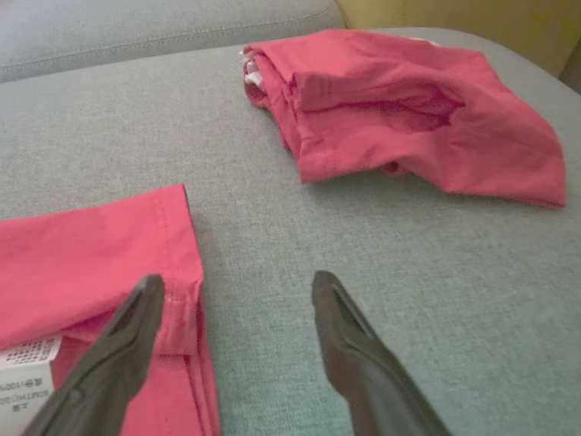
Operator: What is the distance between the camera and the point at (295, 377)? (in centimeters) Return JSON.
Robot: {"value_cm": 15.0}
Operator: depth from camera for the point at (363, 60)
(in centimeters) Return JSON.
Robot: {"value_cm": 19.6}
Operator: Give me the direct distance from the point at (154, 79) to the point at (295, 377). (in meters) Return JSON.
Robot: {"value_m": 0.273}
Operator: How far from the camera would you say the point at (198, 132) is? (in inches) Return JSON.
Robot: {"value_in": 10.0}
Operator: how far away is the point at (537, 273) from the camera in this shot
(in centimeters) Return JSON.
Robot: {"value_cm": 19.2}
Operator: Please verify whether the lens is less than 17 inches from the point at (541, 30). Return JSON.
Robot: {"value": false}
